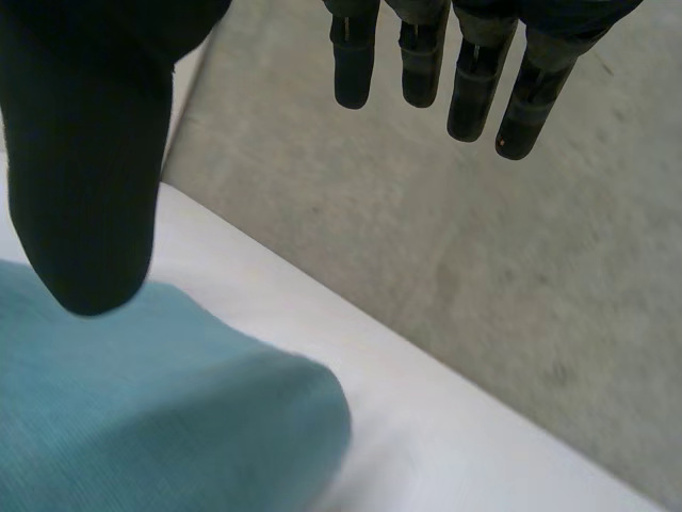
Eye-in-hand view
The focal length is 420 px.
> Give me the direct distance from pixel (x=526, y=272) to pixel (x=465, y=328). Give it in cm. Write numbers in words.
Eleven centimetres.
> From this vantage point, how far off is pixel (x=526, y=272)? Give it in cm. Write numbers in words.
Fifty-four centimetres.
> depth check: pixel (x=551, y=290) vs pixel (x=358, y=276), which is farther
Pixel (x=358, y=276).
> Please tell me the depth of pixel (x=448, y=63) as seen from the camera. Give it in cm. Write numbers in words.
Fifty-eight centimetres.
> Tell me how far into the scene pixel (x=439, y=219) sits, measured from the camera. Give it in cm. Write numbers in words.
Fifty-nine centimetres.
